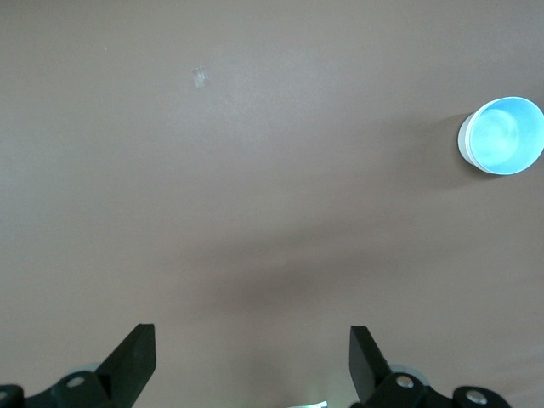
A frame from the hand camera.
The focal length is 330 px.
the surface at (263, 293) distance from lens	24 inches.
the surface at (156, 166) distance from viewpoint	22 inches.
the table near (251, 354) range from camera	25 inches.
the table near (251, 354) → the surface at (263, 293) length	5 inches.
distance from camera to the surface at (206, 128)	22 inches.
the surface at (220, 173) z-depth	22 inches.
